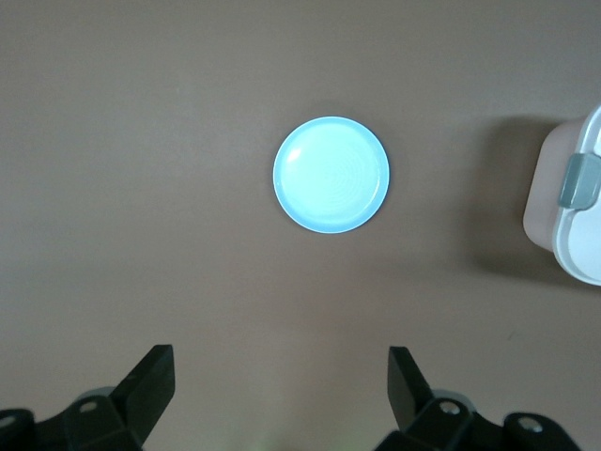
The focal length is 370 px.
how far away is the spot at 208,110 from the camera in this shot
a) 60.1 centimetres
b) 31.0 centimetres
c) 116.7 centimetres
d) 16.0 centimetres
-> a
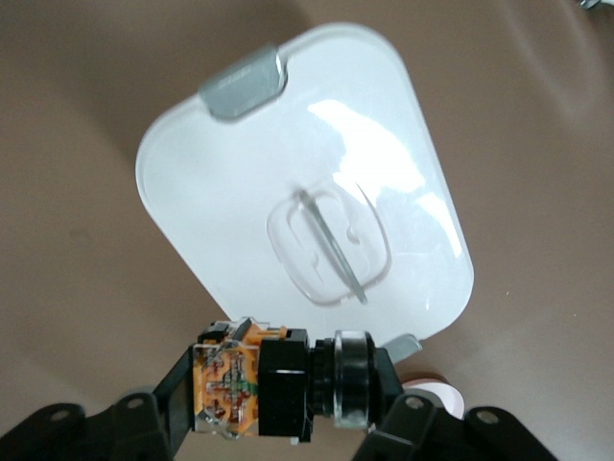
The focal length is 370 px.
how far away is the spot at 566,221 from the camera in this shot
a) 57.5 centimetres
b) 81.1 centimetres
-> a
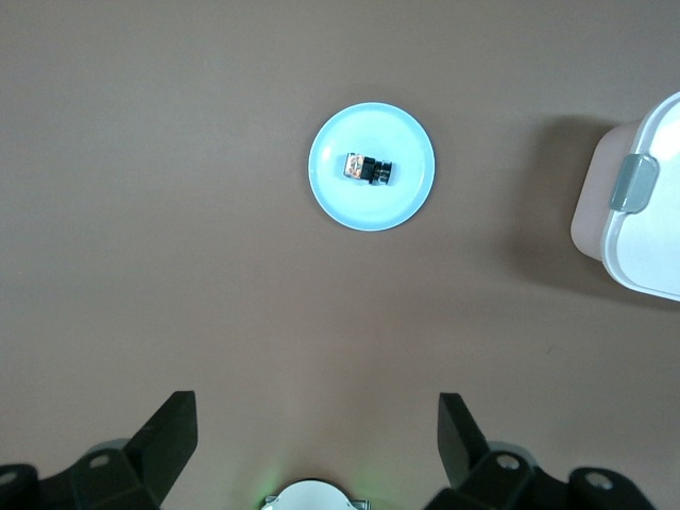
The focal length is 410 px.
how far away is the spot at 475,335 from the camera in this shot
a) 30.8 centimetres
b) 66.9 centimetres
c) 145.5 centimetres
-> b
